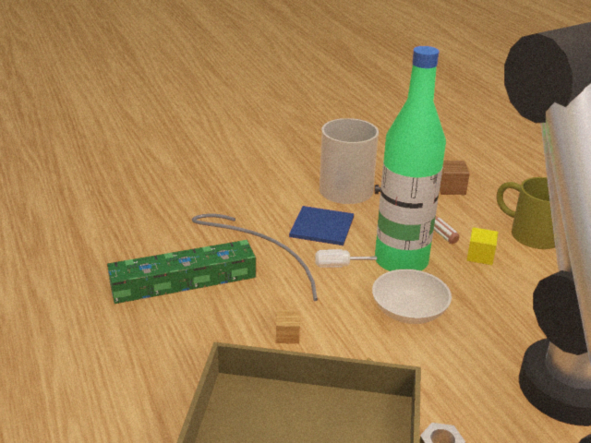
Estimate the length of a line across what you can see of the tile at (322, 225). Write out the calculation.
Actual size ≈ 8.0 cm
Edge pixels: (296, 221), (348, 229)
Size in the image = √((348 − 296)² + (229 − 221)²) = 53 px
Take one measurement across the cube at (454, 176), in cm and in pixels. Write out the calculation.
Actual size ≈ 5.3 cm
Edge pixels: (454, 161), (454, 194)
Size in the image = 194 − 161 = 33 px
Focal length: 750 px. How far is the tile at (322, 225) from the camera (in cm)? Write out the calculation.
Distance = focal length × actual size / size in the image = 750 × 8.0 / 53 = 113.2 cm
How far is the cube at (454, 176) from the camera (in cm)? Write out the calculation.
Distance = focal length × actual size / size in the image = 750 × 5.3 / 33 = 120.5 cm
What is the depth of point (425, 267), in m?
1.029
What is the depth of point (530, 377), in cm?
81.0
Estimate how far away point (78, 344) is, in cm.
88.7
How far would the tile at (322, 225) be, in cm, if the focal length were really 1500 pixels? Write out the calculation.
Distance = focal length × actual size / size in the image = 1500 × 8.0 / 53 = 226.4 cm
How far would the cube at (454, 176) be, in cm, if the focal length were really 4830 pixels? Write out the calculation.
Distance = focal length × actual size / size in the image = 4830 × 5.3 / 33 = 775.7 cm
